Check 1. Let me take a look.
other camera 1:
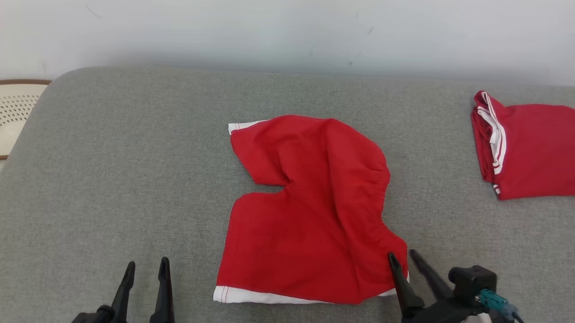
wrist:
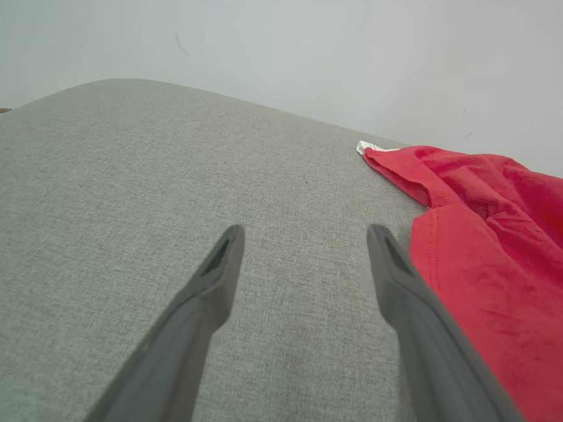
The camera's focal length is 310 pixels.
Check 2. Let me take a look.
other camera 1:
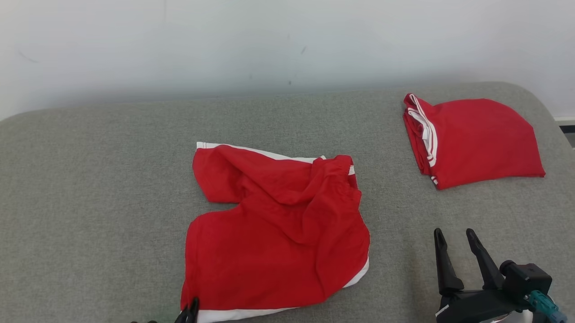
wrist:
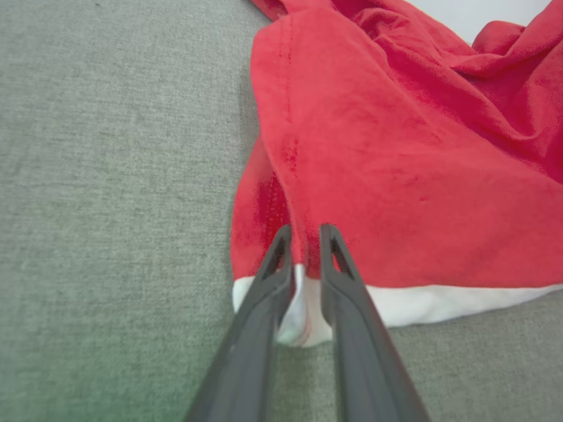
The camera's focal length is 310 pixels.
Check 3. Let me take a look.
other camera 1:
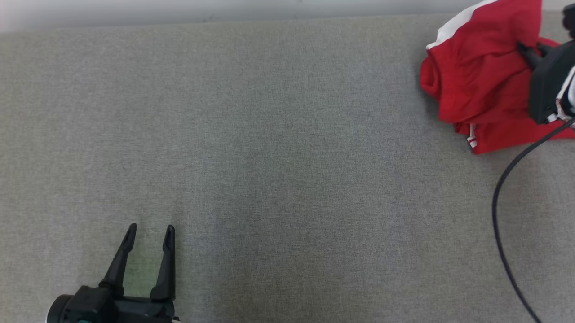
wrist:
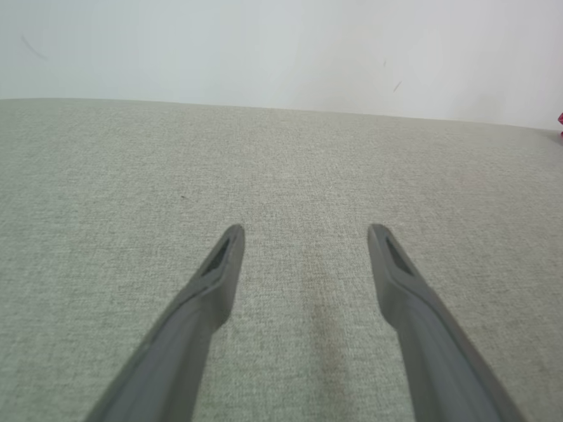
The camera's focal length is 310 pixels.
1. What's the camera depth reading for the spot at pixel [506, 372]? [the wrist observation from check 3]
12.7 cm
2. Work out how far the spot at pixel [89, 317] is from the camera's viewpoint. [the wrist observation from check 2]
8.7 cm
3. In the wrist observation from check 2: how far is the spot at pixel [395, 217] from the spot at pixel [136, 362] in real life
10.2 cm
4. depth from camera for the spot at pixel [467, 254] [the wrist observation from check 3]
17.3 cm
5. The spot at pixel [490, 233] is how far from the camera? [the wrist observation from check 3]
18.9 cm
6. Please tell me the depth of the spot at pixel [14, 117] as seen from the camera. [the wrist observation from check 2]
11.1 cm
